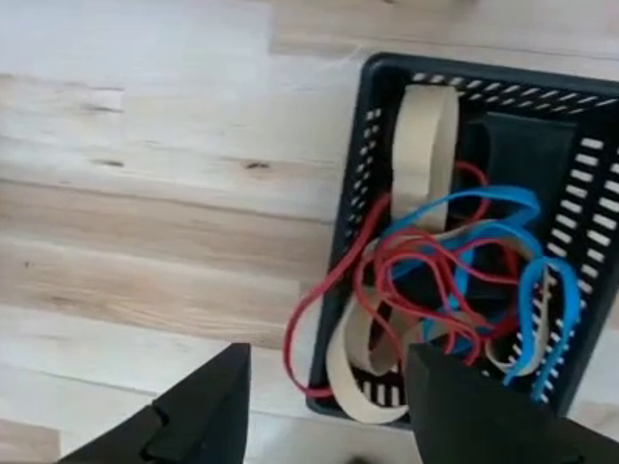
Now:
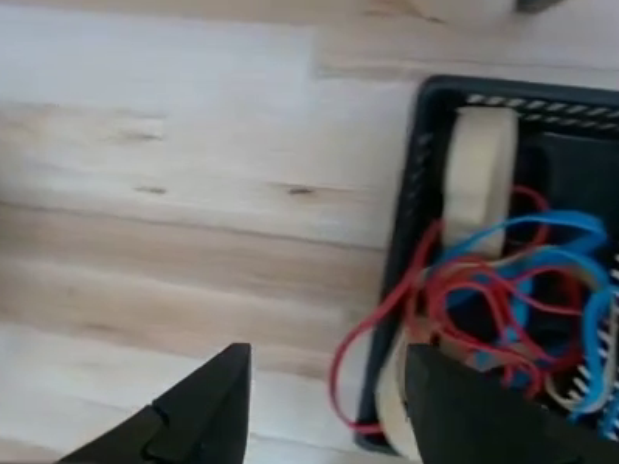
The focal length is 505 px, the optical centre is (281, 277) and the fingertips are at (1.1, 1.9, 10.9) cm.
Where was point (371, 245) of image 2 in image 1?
[321, 218]
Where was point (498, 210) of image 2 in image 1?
[442, 184]
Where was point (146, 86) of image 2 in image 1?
[103, 58]
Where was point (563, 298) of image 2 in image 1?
[502, 269]
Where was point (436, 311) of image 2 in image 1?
[383, 281]
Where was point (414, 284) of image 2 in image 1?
[363, 256]
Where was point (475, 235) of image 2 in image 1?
[420, 208]
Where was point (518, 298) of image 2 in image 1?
[461, 269]
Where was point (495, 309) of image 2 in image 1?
[439, 279]
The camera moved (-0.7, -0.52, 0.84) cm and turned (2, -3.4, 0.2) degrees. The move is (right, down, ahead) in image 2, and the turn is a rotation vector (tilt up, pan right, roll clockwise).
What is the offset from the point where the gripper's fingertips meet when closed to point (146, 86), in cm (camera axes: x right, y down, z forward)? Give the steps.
Same point in image 1: (103, 58)
Lens distortion: small
With the camera's turn undone = (103, 58) rotated by (-2, 3.4, -0.2) degrees = (138, 83)
Disparity in x = 138 - 146 = -8 px, too small to triangulate
Depth ≈ 24.2 cm
Right of the camera = (x - centre x) × depth / focal length = (146 - 281) × 24.2 / 505 = -6.5 cm
Down from the camera = (y - centre y) × depth / focal length = (86 - 277) × 24.2 / 505 = -9.2 cm
Offset = (right, down, depth) - fingertips = (-6.5, -9.2, 24.2) - (1.1, 1.9, 10.9) = (-7.6, -11.1, 13.3) cm
Between the fingers? no
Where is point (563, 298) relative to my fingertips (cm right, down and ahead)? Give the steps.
Same point in image 1: (502, 269)
Lens distortion: small, but the shift is too small to rely on once the turn is undone
Depth ≈ 22.0 cm
Right of the camera = (x - centre x) × depth / focal length = (563 - 281) × 22.0 / 505 = 12.3 cm
Down from the camera = (y - centre y) × depth / focal length = (298 - 277) × 22.0 / 505 = 0.9 cm
Offset = (right, down, depth) - fingertips = (12.3, 0.9, 22.0) - (1.1, 1.9, 10.9) = (11.2, -1.0, 11.1) cm
Between the fingers? no
